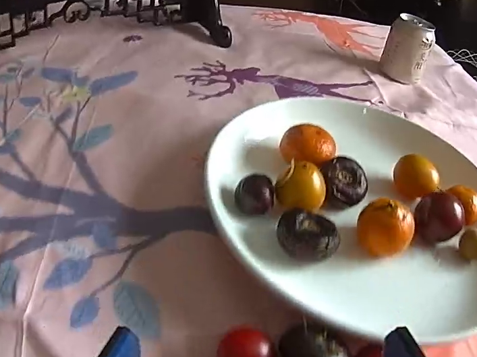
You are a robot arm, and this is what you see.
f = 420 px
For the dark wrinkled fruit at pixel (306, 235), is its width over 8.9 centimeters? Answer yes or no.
no
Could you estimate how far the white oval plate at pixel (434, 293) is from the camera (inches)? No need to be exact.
11 inches or so.
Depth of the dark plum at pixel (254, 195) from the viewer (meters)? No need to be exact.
The depth is 0.28 meters.
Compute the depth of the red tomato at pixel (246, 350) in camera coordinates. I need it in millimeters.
Around 204 millimeters.
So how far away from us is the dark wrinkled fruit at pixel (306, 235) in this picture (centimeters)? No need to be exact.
Depth: 26 centimeters.
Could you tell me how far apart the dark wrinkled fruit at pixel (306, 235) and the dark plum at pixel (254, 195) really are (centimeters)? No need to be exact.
Somewhere around 5 centimeters.
